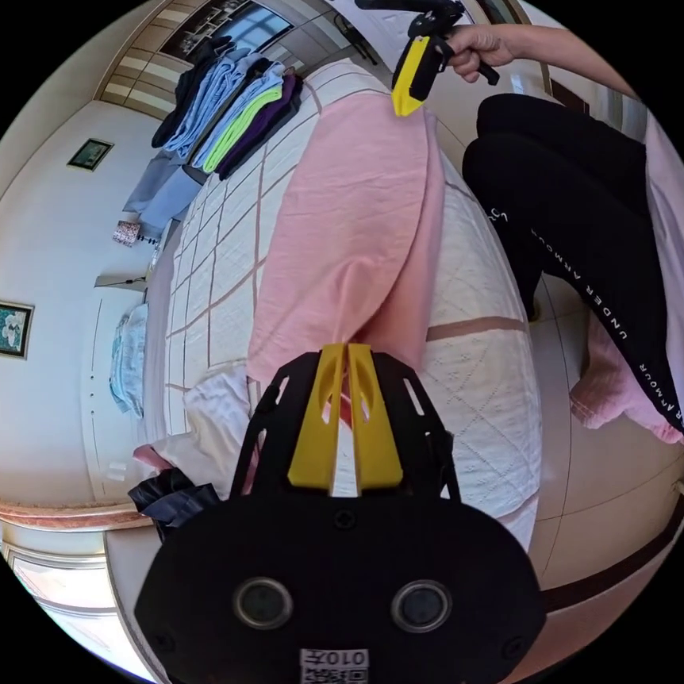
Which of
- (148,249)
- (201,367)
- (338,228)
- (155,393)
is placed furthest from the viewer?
(148,249)

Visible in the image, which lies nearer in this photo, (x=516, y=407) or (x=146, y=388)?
(x=516, y=407)

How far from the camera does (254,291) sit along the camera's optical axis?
32.7 centimetres

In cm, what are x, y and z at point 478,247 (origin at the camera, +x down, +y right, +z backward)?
(-9.3, 13.4, -18.3)

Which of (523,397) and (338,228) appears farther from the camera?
(338,228)

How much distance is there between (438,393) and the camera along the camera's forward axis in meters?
0.168

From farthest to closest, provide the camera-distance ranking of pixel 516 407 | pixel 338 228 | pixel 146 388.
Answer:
1. pixel 146 388
2. pixel 338 228
3. pixel 516 407

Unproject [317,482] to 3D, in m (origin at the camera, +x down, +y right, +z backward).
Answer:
(0.042, -0.007, -0.059)

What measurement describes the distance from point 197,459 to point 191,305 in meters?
0.419

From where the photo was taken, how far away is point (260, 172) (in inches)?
15.80

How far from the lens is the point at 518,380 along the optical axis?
0.512 feet

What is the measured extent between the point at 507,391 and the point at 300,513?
180mm

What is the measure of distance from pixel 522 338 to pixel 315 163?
35.1 cm

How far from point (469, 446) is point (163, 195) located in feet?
7.072

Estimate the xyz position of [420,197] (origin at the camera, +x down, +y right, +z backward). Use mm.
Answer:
(-144, 79, -188)

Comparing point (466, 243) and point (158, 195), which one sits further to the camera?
point (158, 195)

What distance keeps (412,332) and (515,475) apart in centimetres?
15.5

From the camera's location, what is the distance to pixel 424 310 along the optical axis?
0.566 ft

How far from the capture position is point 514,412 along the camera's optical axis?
147mm

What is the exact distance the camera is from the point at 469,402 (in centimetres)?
15.6

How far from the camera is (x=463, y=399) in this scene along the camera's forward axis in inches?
6.24

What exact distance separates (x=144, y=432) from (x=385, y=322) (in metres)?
1.457

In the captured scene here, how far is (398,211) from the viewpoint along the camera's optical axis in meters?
0.194
